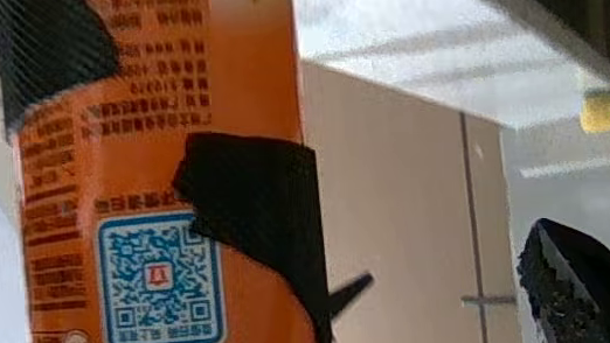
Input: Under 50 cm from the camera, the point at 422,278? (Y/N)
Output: N
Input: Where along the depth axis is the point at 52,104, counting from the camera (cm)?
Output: 12 cm
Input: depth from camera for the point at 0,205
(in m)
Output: 0.39 m
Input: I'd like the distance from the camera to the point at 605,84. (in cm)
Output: 59 cm
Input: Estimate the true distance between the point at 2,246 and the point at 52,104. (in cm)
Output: 30 cm
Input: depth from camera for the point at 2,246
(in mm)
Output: 389 mm
